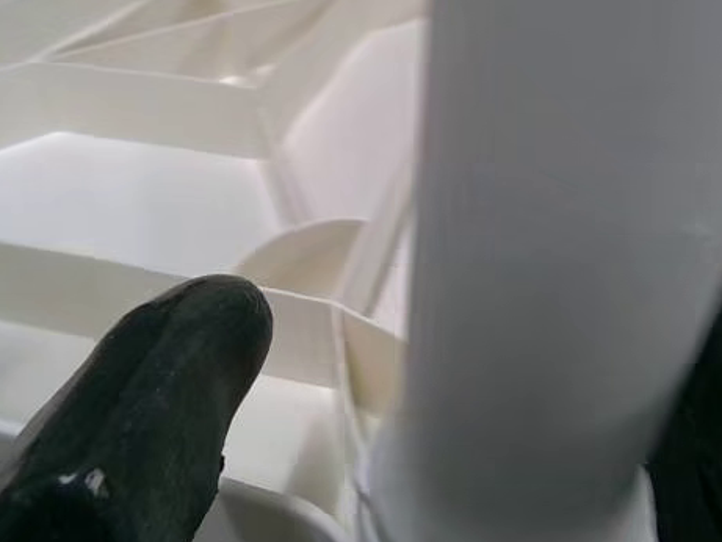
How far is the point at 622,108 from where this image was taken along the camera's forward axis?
0.163ft

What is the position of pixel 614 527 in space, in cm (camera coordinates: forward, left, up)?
(7.9, -3.2, -3.2)

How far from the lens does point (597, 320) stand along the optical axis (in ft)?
0.200

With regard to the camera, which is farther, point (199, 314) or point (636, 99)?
point (199, 314)

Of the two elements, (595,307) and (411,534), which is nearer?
(595,307)

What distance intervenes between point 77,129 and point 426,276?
23.9cm

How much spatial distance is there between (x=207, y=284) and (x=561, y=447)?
0.164ft

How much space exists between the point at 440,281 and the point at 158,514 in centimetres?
3.6

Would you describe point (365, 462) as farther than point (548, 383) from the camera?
Yes

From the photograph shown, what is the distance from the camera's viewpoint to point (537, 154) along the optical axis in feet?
0.175

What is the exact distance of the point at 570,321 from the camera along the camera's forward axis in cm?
6.1

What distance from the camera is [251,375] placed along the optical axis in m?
0.089

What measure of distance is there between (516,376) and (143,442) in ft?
0.124

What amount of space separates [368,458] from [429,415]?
23mm

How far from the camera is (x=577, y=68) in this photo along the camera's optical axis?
0.162 feet

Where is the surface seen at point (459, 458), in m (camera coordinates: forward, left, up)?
(0.072, -0.011, -0.021)

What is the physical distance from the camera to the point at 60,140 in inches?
10.22

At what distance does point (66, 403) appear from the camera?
0.211ft

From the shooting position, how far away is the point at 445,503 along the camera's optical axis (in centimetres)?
7.6

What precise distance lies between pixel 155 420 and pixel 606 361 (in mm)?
46

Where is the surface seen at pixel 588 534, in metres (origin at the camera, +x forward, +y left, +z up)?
(0.077, -0.027, -0.032)
